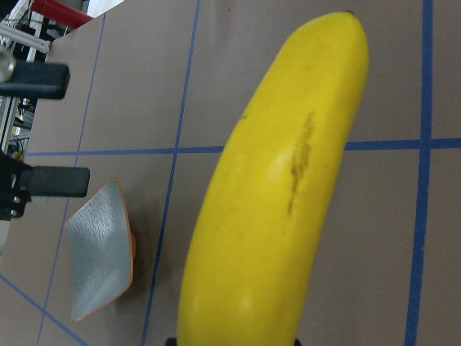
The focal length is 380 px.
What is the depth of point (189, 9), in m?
0.738
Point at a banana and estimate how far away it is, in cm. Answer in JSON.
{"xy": [254, 242], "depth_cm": 11.4}
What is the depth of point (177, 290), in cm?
59.7
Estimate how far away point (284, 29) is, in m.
0.548
